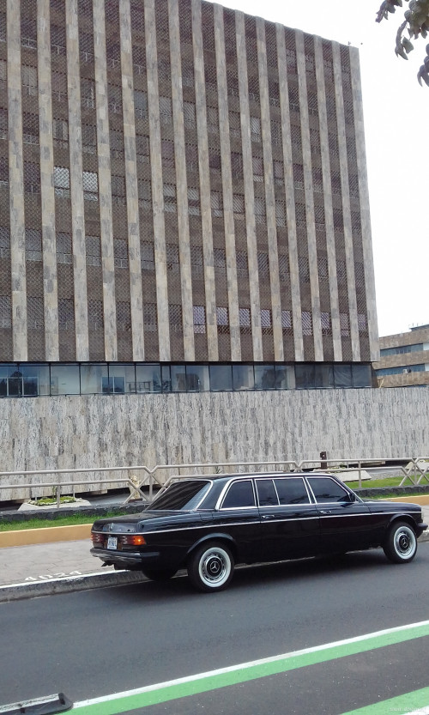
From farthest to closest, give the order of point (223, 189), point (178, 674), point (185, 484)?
point (223, 189)
point (185, 484)
point (178, 674)

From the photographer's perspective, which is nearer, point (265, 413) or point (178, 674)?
point (178, 674)

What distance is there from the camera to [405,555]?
11.0 m

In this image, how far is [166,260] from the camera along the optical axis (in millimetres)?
35781

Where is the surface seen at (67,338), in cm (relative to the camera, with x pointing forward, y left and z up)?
(3303, 726, 93)

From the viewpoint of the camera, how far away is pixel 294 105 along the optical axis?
134 ft

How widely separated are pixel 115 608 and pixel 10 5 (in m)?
33.4

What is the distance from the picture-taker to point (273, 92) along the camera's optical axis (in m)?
40.2

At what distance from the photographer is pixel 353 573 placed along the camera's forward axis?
10.2 metres

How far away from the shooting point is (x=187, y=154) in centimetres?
3688

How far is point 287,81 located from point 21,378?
24.1 metres

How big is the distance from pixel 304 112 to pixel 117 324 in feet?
59.6

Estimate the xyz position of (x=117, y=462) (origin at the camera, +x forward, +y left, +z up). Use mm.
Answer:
(31781, 4584, -4971)

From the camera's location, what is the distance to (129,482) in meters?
15.7

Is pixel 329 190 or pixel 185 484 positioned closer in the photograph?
pixel 185 484

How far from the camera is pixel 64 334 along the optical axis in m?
33.0

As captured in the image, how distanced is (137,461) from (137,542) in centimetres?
2379

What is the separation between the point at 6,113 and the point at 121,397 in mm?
14953

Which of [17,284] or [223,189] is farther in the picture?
[223,189]

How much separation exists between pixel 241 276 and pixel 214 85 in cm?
1106

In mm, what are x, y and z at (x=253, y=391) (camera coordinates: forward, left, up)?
(36188, -2111, -1856)

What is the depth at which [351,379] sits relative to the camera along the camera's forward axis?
41344 millimetres

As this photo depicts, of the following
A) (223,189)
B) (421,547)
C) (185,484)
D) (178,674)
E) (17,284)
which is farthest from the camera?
(223,189)
